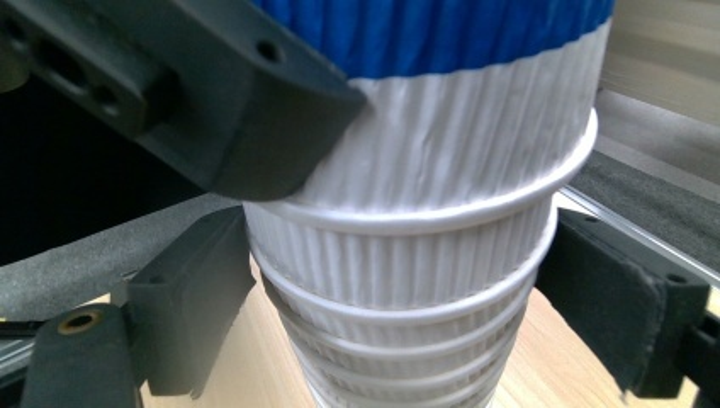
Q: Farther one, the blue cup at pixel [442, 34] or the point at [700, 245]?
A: The point at [700, 245]
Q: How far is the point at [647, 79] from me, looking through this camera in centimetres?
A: Around 132.1 cm
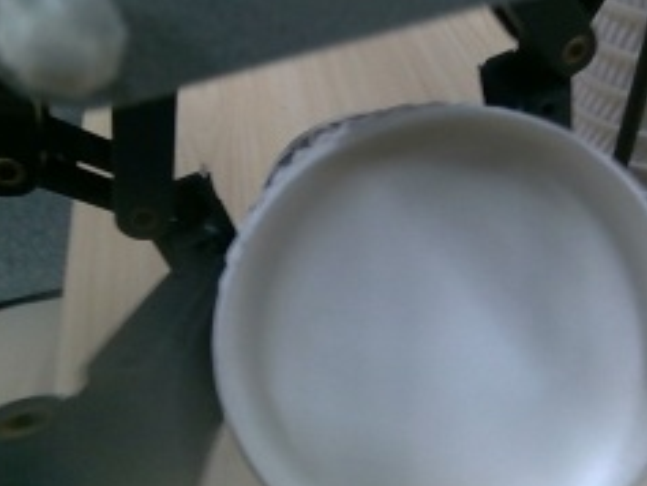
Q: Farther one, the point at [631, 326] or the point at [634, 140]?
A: The point at [634, 140]
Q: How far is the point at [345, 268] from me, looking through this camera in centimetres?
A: Around 7.5 cm
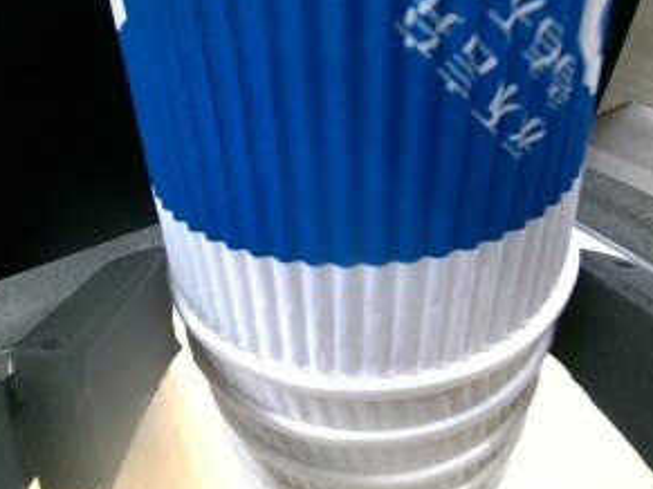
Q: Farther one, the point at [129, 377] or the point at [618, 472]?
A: The point at [618, 472]
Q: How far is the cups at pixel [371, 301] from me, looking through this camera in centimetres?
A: Around 5.2 cm
